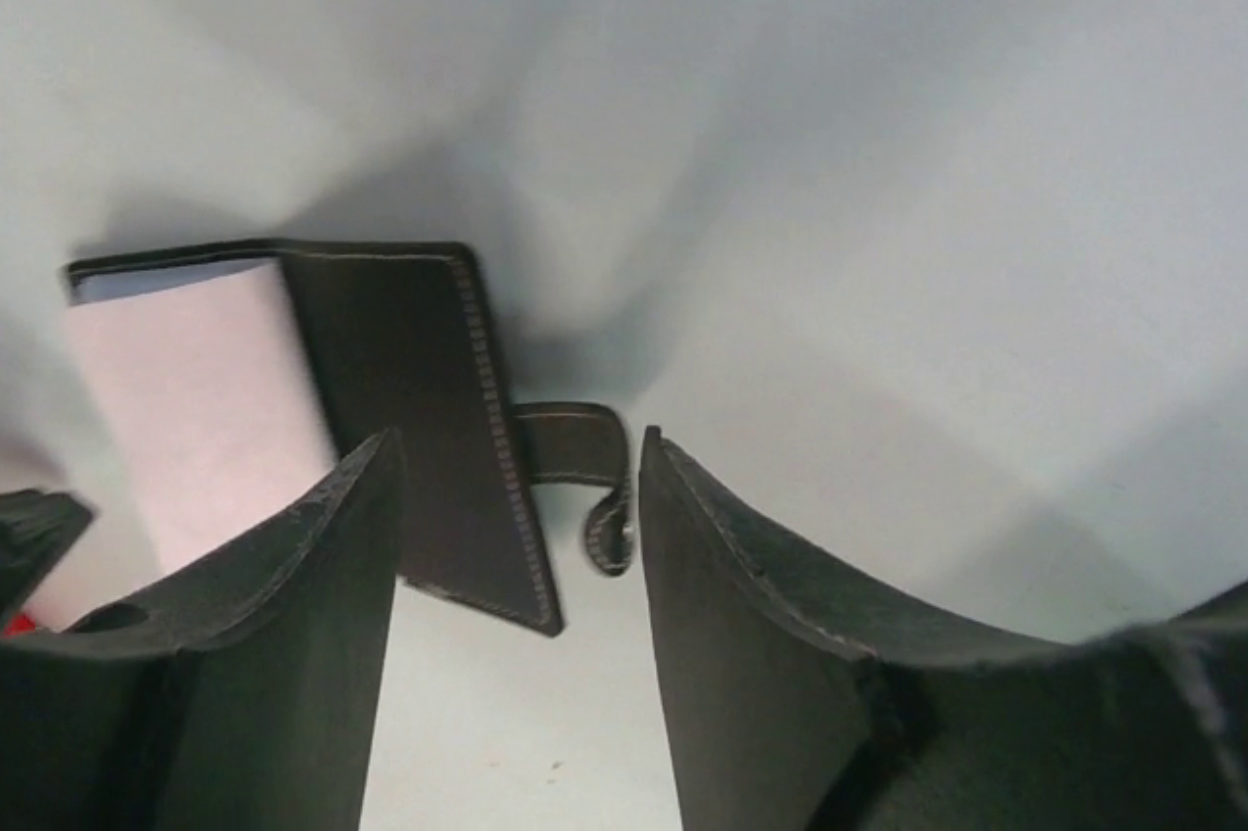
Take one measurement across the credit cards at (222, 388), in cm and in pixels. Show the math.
True span ≈ 6.1 cm
Edges: (112, 433), (303, 356)
Apparent span = √((303 − 112)² + (433 − 356)²) = 206 px
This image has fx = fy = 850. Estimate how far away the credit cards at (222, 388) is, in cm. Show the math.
Distance from the camera = focal length × true span ÷ apparent span = 850 × 6.1 ÷ 206 = 25.2 cm
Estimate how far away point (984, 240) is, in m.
0.162
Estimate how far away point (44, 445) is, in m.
0.308
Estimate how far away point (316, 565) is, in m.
0.089
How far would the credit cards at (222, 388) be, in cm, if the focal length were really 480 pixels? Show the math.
Distance from the camera = focal length × true span ÷ apparent span = 480 × 6.1 ÷ 206 = 14.2 cm
